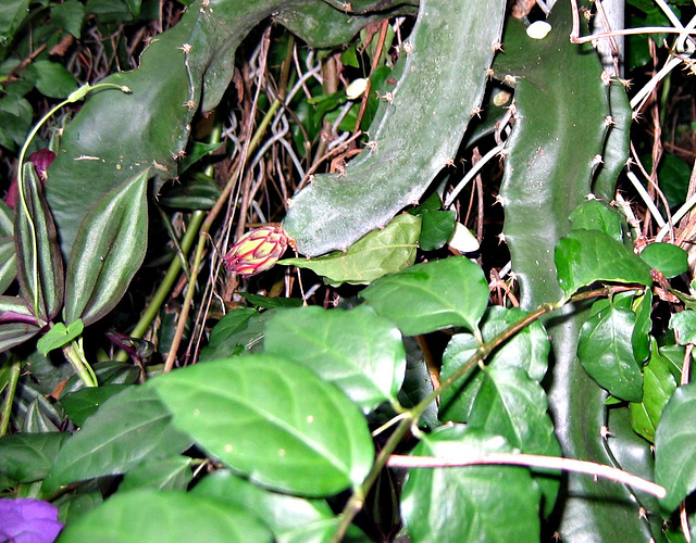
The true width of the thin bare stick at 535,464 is 0.2 inches.
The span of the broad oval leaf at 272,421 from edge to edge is 1.9 inches.
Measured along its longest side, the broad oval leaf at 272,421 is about 3.6 inches.
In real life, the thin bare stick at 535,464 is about 4.7 inches long.
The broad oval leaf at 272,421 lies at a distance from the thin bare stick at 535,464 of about 4.6 inches.
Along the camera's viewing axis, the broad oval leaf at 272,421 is 12.8 inches out.
